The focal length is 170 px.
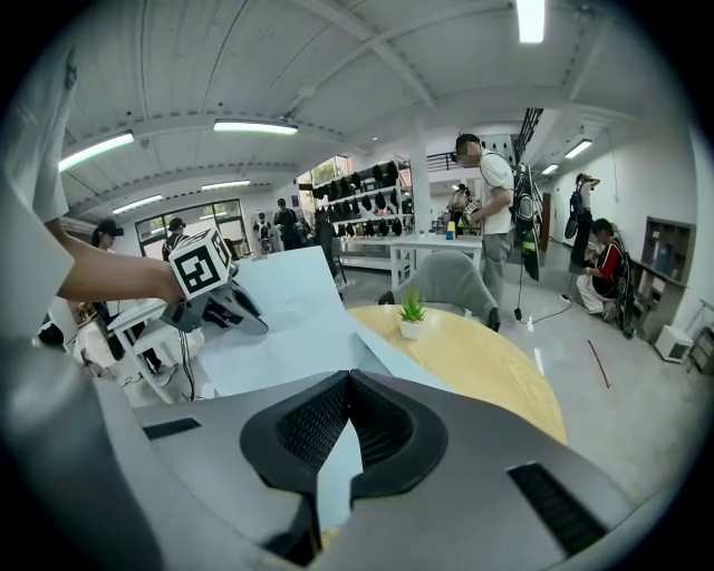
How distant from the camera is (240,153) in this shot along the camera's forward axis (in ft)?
8.292

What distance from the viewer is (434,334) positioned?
0.369 meters

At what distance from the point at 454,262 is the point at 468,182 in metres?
7.365

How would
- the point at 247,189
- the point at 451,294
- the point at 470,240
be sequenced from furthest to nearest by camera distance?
the point at 247,189 → the point at 470,240 → the point at 451,294

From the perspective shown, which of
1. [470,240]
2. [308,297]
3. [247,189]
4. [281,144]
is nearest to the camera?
[308,297]

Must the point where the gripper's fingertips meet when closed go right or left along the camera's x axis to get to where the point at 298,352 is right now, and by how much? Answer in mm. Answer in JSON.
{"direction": "left", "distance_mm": 96}

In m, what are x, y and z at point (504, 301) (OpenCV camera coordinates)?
(1.886, 0.177, 1.701)

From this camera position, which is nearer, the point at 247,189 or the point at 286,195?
the point at 247,189

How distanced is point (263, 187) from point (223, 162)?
246.6cm

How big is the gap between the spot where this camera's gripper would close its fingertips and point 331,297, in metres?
0.318

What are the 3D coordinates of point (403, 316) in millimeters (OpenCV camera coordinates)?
(111, 64, 368)

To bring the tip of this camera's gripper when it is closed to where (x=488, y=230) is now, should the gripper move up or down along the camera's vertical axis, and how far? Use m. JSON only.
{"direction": "up", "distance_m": 0.511}

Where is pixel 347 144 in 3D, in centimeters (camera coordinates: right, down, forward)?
(-12.7, -290.8, 283.3)

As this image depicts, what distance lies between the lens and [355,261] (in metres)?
3.530

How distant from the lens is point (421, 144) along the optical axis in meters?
2.101

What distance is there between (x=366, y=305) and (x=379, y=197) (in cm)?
164.1

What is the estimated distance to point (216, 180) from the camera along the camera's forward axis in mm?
3129

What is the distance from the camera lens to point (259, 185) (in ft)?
15.778

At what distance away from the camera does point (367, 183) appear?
2.550 metres

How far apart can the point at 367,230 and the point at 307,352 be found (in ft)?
9.159

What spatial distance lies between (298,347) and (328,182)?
11.198ft

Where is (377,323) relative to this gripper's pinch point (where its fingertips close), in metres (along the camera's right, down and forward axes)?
(0.071, 0.045, 0.339)

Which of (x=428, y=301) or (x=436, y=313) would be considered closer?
(x=436, y=313)

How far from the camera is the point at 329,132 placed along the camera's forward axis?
2548mm

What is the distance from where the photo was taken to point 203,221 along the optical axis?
164.23 inches

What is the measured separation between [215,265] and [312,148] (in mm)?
4350

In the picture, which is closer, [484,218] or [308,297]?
[308,297]
